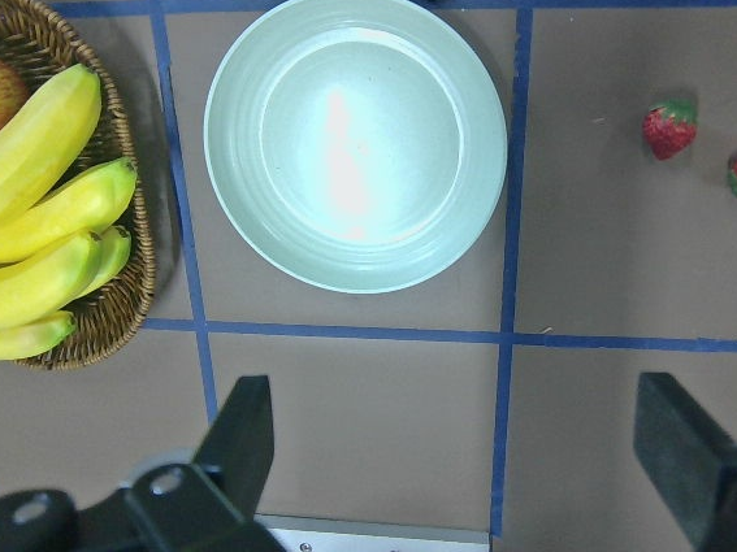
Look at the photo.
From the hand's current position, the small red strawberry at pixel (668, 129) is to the right.
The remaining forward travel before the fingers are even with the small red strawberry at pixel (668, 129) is twenty-three centimetres.
